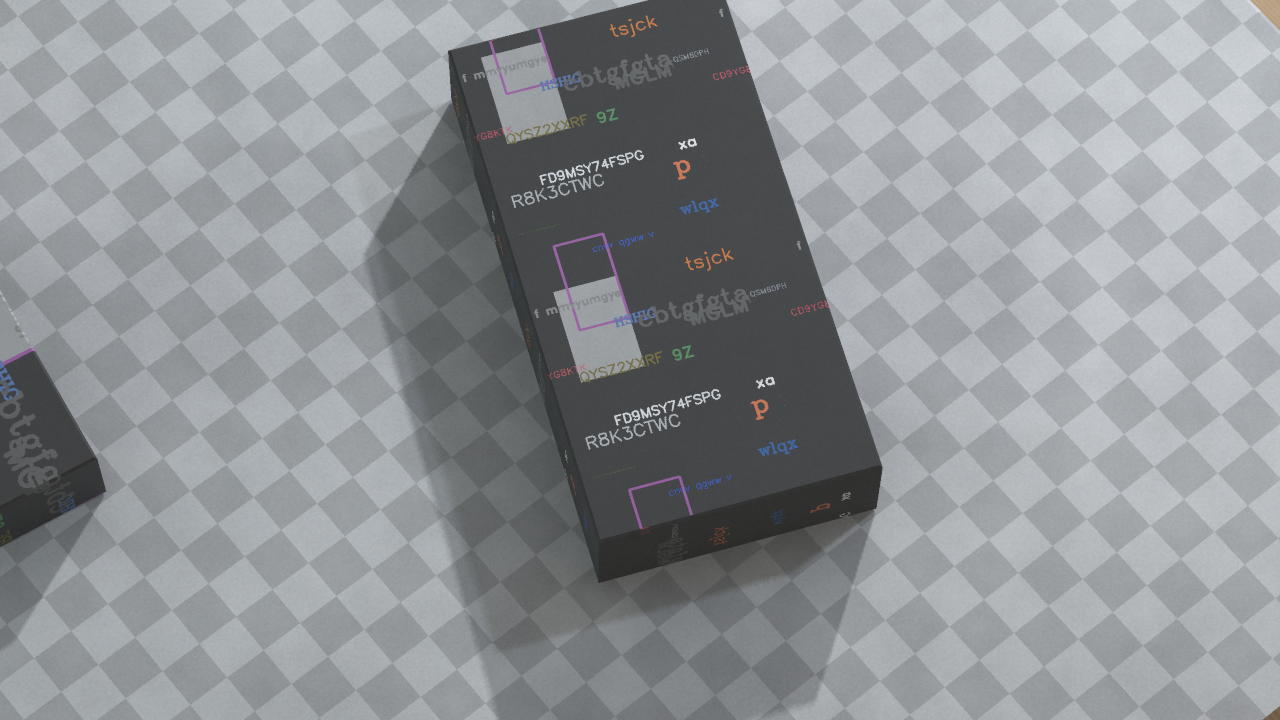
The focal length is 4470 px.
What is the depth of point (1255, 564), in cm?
138.1
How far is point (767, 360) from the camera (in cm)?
136.8
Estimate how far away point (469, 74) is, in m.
1.407
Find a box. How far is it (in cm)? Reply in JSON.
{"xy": [662, 283], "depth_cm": 137.8}
